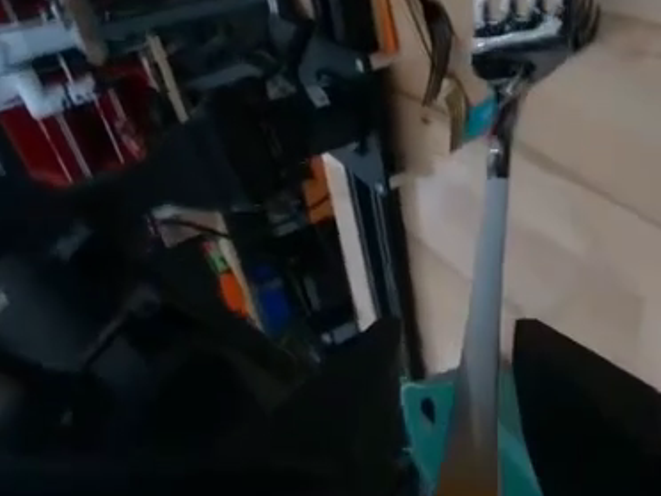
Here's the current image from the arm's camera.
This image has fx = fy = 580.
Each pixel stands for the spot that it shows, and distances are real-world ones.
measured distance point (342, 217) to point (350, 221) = 3.0 cm.
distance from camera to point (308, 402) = 7.1 cm.
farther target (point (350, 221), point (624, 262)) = Point (350, 221).
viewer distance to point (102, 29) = 267.0 cm.
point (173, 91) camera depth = 282.4 cm.
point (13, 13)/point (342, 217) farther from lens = Point (13, 13).
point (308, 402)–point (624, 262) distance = 26.6 cm.
